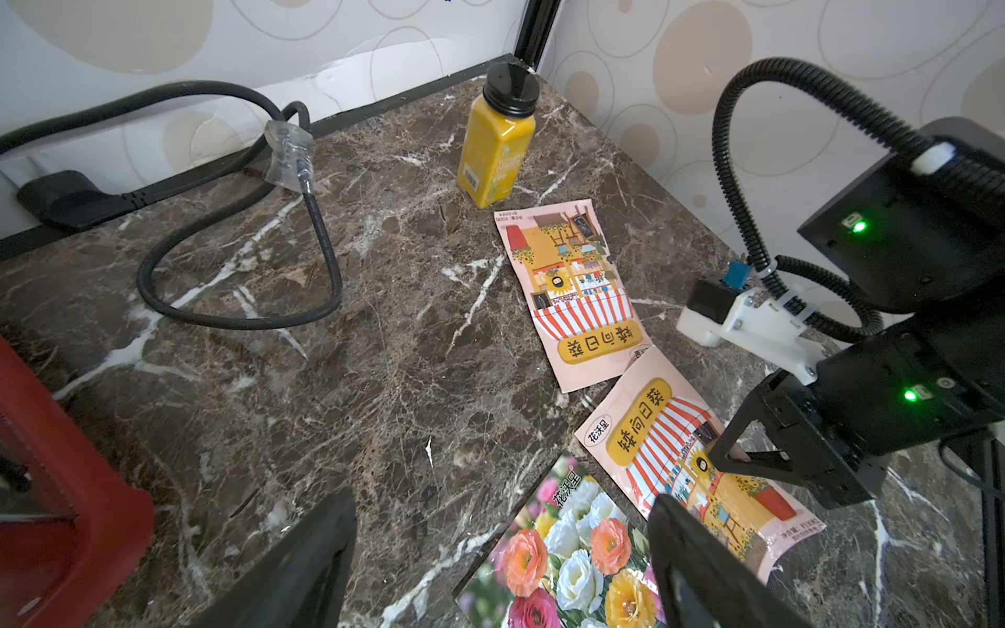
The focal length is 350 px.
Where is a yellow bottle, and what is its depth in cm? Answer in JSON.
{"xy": [500, 119], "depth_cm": 27.4}
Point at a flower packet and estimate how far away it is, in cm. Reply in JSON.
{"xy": [567, 570], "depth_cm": 23.2}
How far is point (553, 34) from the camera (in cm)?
50.6
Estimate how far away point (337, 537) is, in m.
0.086
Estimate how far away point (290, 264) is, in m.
0.270
